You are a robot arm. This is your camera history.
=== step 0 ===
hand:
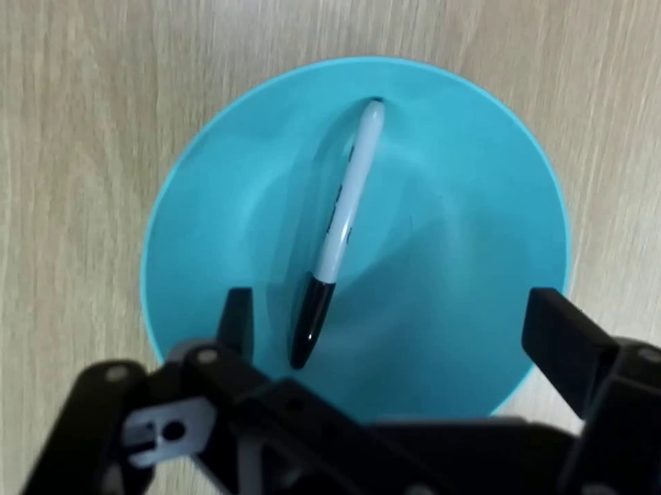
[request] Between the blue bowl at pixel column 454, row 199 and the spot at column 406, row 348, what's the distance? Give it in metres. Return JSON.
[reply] {"value_m": 0.078}
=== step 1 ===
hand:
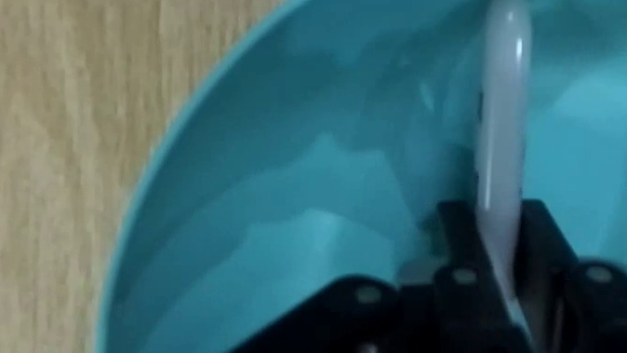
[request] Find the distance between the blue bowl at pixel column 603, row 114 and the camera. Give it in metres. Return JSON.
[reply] {"value_m": 0.169}
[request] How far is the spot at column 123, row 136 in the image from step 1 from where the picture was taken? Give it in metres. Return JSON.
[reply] {"value_m": 0.173}
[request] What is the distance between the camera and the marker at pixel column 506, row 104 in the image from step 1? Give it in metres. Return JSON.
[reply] {"value_m": 0.144}
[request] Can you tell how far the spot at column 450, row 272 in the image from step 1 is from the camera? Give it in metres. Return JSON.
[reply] {"value_m": 0.127}
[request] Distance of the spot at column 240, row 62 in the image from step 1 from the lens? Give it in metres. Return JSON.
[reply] {"value_m": 0.107}
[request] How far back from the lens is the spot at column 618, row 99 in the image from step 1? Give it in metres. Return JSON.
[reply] {"value_m": 0.167}
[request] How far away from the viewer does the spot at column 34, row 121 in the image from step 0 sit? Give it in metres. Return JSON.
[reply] {"value_m": 0.219}
